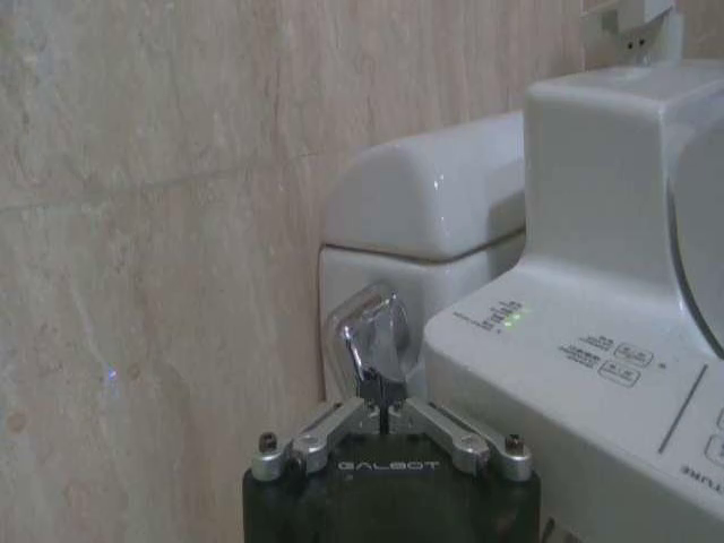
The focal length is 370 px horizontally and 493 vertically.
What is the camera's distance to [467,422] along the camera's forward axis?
15.6cm

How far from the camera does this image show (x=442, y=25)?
1.359ft

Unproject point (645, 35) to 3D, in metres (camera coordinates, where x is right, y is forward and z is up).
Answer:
(0.480, 0.614, 0.307)

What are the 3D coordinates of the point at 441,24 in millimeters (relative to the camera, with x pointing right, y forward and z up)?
(89, 413, 214)

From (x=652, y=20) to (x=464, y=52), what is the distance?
1.364 ft

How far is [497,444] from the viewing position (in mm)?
137

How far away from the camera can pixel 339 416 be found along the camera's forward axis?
0.523 ft

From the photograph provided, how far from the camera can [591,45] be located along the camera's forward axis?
2.177 ft

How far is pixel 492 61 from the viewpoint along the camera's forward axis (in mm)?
468

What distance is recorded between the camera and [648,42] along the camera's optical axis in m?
0.613

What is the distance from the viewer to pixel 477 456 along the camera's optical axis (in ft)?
0.438

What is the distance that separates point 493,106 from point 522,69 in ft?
0.281

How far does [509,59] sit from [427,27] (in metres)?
0.159

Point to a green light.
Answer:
[511, 317]
